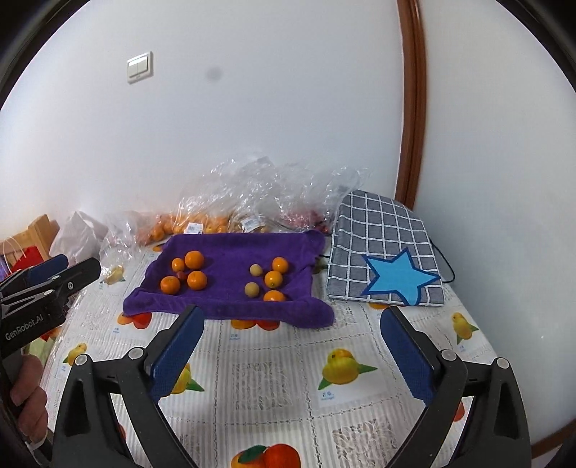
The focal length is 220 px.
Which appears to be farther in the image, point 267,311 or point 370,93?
point 370,93

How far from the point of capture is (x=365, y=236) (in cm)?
48.9

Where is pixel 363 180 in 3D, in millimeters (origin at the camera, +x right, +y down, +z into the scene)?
(185, -167, 541)

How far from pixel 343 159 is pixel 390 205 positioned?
0.663ft

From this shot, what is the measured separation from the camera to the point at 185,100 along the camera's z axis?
18.34 inches

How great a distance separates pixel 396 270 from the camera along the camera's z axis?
41.2cm

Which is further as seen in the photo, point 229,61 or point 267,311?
point 229,61

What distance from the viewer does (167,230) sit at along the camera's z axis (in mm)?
579

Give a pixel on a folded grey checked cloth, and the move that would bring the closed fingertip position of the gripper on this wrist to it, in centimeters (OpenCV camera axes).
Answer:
[382,230], offset (21.1, -7.0, 36.4)

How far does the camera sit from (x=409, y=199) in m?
0.659

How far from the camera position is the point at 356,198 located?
0.548m

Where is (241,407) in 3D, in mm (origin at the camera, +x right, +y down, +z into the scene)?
(-66, 214, 230)

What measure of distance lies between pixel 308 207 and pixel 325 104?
12.12 inches

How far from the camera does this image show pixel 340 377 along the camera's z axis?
26.5 centimetres

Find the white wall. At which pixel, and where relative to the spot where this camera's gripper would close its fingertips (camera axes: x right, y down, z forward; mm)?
[270, 108], offset (-60, -407, 391)

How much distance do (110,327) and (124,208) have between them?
471 millimetres

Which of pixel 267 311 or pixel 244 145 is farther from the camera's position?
pixel 244 145

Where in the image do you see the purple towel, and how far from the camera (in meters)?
(230, 288), 0.412 meters

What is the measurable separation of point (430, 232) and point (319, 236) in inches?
14.64

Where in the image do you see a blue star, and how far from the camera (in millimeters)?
[400, 277], 395 millimeters

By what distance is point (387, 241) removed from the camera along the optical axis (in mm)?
474
